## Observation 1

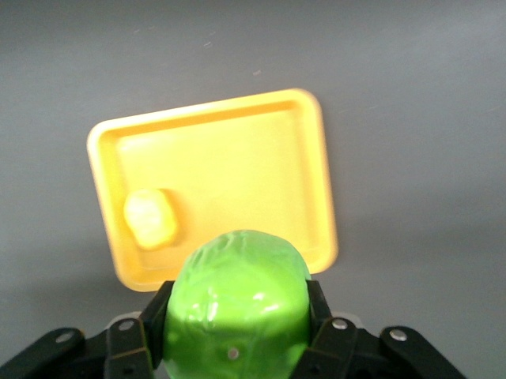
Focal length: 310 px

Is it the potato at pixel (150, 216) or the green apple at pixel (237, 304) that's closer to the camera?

green apple

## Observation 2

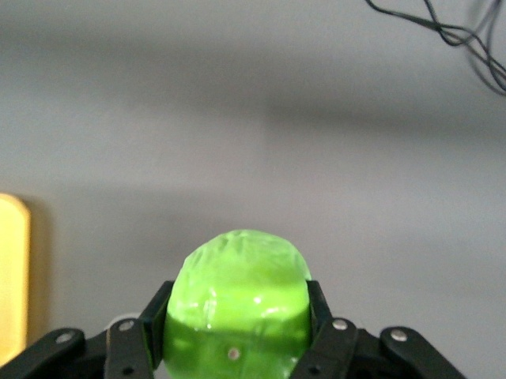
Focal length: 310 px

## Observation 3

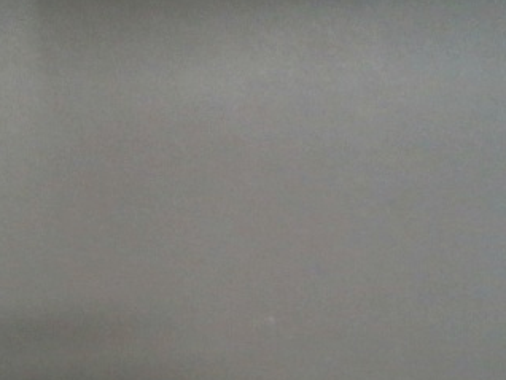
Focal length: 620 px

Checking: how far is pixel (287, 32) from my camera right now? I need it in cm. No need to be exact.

55

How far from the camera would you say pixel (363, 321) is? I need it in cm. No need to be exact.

57

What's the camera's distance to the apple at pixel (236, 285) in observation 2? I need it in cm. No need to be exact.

12

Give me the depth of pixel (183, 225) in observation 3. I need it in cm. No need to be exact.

55

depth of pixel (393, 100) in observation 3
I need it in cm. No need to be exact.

56

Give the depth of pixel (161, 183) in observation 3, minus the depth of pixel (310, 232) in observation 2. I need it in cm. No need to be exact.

12

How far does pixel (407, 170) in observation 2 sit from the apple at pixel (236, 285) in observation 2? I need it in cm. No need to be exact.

36

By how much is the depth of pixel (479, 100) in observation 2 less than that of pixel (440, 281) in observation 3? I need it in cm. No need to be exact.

20

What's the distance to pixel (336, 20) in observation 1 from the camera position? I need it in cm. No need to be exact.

41

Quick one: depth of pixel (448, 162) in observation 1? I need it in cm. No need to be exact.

43

